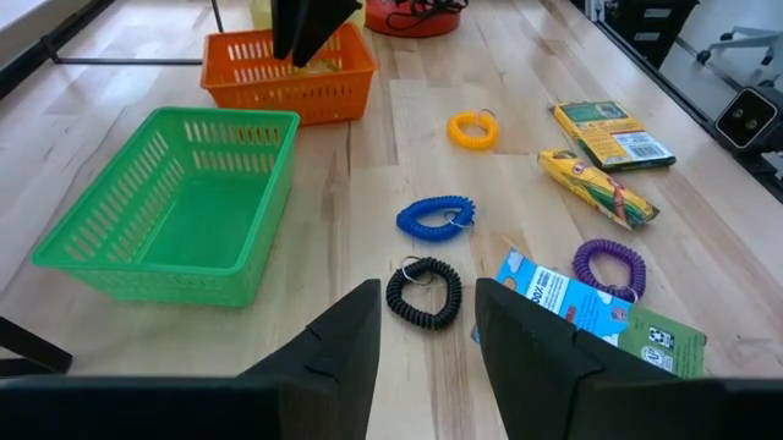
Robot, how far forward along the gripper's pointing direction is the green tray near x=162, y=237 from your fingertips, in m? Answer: 0.167 meters
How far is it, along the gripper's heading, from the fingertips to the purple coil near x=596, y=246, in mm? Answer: 169 millimeters
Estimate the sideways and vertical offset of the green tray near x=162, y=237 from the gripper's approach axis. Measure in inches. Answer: 7.1 inches to the left, then 2.0 inches down
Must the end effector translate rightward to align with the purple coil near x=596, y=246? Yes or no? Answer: Yes
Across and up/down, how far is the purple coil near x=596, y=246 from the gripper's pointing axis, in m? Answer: 0.136 meters to the right, then 0.058 meters down
